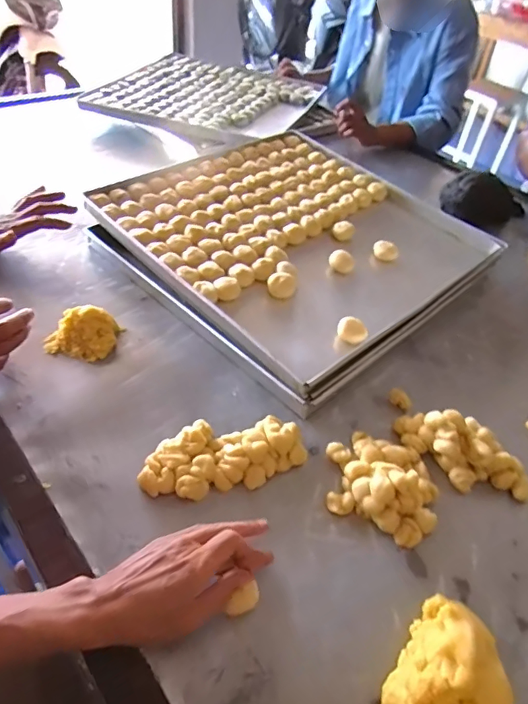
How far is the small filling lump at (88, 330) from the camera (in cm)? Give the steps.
Edge pixels: (44, 340), (118, 340)
Real size ≈ 9.8 cm
Size in the image = 118 - 44 = 74 px
Focal length ≈ 480 px
Distance = focal length · real size / size in the image = 480 · 9.8 / 74 = 63.6 cm
